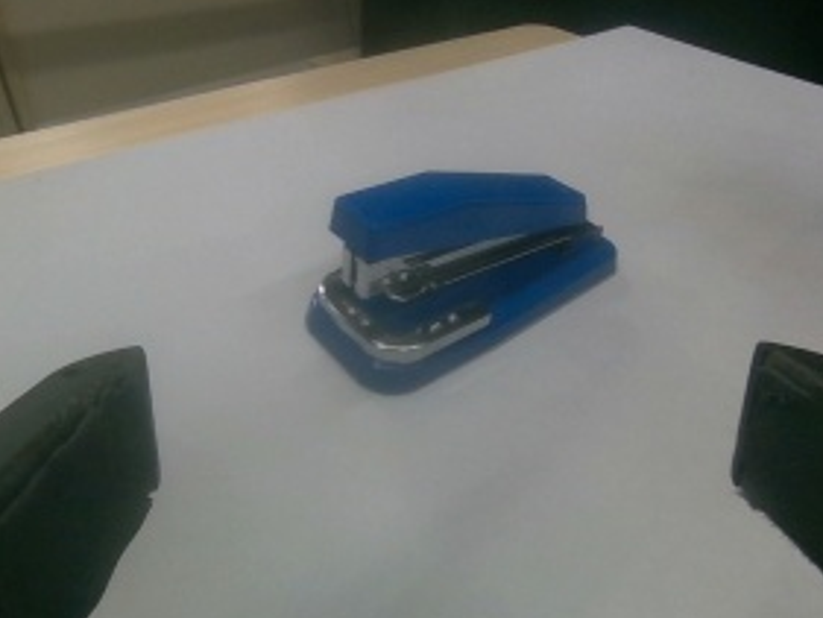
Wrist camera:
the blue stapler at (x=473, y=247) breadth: 6.8 centimetres
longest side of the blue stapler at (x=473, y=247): 11.7 centimetres
